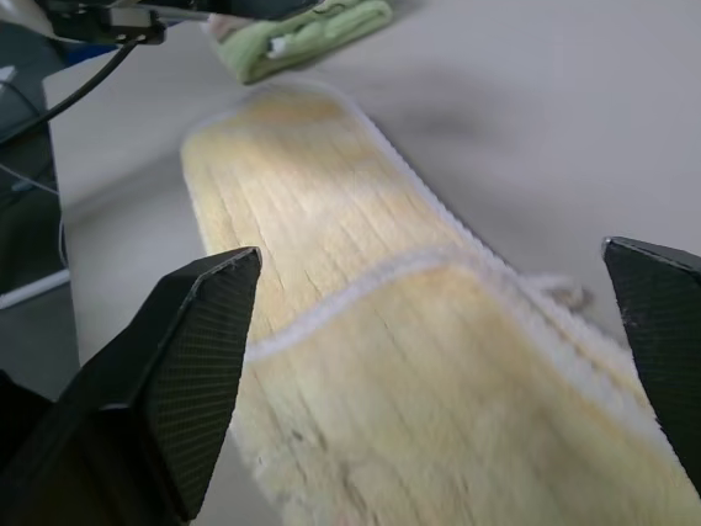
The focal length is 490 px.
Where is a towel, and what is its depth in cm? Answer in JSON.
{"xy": [371, 329], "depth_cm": 19.6}
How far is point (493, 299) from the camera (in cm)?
19.4
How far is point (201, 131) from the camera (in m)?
0.350
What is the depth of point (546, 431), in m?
0.155
